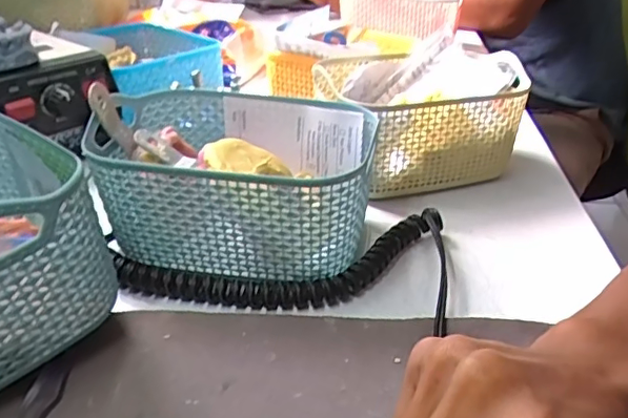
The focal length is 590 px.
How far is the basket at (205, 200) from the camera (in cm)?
38.6
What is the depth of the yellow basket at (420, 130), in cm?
50.6
